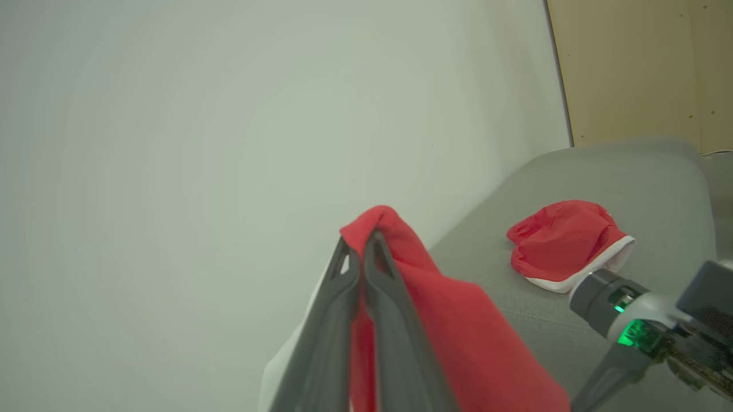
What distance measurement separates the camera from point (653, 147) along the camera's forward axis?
0.811 m

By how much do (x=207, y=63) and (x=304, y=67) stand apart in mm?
197

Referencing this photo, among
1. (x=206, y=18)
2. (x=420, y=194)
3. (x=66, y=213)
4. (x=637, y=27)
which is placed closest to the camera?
(x=66, y=213)

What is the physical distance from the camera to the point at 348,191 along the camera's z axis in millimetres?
690

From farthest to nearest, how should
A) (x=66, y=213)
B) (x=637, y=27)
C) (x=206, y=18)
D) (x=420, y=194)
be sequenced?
(x=637, y=27) → (x=420, y=194) → (x=206, y=18) → (x=66, y=213)

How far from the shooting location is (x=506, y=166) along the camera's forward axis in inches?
46.86

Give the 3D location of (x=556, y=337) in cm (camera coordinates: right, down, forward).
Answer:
(30.8, 19.4, 44.2)

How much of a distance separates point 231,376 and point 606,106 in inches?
83.14

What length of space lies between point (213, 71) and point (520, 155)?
126.6cm

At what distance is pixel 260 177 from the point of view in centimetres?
54.8

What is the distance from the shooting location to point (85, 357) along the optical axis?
0.386m

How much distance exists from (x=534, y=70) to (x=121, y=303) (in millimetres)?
1788

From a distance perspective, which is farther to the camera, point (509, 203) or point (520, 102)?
point (520, 102)

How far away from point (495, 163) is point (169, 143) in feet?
3.615

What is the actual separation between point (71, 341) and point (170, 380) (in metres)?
0.161

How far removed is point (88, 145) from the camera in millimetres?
381

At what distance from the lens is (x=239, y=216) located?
1.731ft

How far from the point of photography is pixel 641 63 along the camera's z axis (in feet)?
4.295

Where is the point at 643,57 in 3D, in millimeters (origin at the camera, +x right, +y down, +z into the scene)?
(1385, -819, 1291)

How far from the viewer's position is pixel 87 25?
0.366 meters

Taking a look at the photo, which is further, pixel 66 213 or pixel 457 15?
pixel 457 15

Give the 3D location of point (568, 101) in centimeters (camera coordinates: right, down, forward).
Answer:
(120.4, -71.3, 162.0)

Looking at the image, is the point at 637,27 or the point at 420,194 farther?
the point at 637,27
